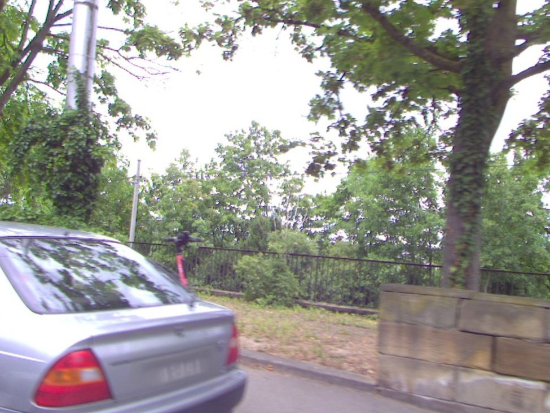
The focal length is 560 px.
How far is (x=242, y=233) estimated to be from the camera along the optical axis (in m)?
37.0

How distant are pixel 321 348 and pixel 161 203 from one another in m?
27.4

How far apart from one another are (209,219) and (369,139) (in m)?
24.6

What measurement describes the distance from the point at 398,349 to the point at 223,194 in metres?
29.5

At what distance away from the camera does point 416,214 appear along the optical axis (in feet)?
88.7

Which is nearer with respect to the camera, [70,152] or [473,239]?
[473,239]

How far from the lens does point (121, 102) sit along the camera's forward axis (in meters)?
11.6

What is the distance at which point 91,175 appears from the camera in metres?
8.16

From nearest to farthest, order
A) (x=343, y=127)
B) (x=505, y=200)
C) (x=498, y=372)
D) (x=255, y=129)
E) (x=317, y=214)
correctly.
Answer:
1. (x=498, y=372)
2. (x=343, y=127)
3. (x=505, y=200)
4. (x=317, y=214)
5. (x=255, y=129)

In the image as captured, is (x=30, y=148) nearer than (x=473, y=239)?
No

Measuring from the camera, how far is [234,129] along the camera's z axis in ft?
126

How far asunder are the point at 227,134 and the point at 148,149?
85.8 ft

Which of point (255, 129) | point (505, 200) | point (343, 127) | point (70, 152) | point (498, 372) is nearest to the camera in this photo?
point (498, 372)

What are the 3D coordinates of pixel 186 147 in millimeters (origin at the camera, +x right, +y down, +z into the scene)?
(-5771, -3661, 36689)

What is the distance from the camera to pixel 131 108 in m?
11.8

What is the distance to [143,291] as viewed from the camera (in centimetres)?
370

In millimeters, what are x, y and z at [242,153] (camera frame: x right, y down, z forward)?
(-2065, -3150, 35623)

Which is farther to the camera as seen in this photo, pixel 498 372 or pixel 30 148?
pixel 30 148

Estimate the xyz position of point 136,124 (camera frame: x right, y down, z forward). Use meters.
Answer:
(-2.89, -1.64, 11.80)

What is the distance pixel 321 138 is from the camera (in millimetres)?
9310

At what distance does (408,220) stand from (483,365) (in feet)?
94.8

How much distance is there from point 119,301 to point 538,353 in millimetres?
3155

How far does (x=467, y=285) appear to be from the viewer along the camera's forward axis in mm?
5474
